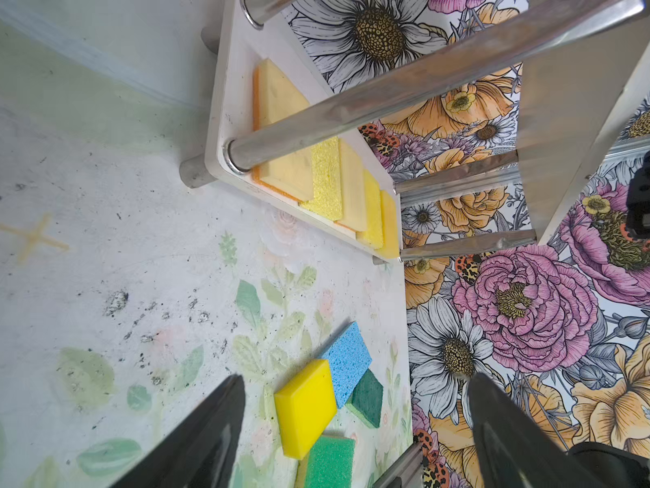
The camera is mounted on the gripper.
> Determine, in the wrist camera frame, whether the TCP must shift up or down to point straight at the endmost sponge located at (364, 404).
Should be down.
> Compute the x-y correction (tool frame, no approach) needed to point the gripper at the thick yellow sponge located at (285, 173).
About 70 millimetres to the left and 21 millimetres up.
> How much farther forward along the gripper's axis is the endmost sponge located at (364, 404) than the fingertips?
238 millimetres forward.
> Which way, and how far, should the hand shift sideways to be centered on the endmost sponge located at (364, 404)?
Looks like 8 millimetres to the right.
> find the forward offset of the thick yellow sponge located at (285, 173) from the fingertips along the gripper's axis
Something like 192 millimetres.
